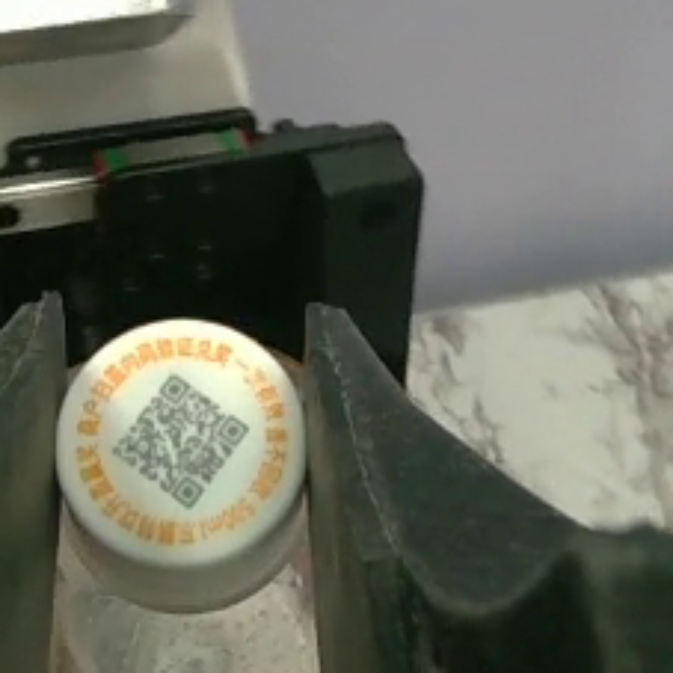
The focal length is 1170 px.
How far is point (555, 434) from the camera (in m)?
0.743
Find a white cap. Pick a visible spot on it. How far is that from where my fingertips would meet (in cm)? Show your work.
Where the fingertips would meet: pixel (197, 333), depth ≈ 14.9 cm
White cap: pixel (179, 425), depth ≈ 12.5 cm
Ahead = object depth − fingertip depth = 12.5 − 14.9 = -2.4 cm
Right of the fingertips ≈ -0.1 cm
Down from the fingertips ≈ 0.7 cm
Straight-line distance = √(ahead² + right² + down²) = √((-2.4)² + (-0.1)² + 0.7²) = 2.5 cm
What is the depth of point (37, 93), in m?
0.216
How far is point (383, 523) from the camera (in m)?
0.080
